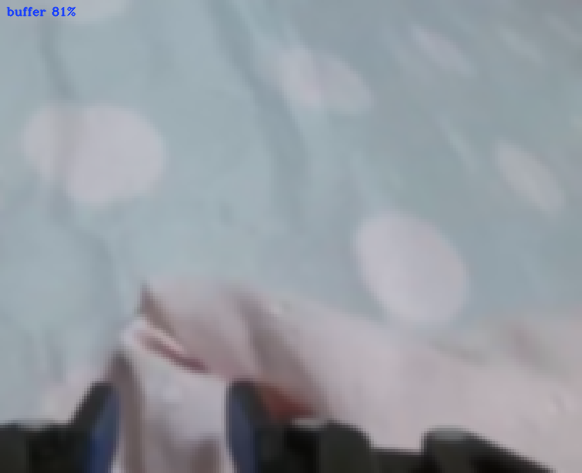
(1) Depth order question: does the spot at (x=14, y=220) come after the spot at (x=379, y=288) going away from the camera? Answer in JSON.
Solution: {"result": false}
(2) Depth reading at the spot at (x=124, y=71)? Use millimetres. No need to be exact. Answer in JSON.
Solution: {"result_mm": 427}
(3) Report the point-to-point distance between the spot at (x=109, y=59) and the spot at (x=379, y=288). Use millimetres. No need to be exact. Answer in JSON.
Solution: {"result_mm": 243}
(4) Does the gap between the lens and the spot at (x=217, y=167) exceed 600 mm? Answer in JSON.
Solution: {"result": false}
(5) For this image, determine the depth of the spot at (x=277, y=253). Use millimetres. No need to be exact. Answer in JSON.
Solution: {"result_mm": 379}
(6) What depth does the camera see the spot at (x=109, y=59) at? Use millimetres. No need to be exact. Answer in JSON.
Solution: {"result_mm": 428}
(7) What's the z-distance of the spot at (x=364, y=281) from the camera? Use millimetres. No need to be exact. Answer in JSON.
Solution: {"result_mm": 391}
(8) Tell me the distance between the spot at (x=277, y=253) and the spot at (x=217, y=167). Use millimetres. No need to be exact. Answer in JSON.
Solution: {"result_mm": 71}
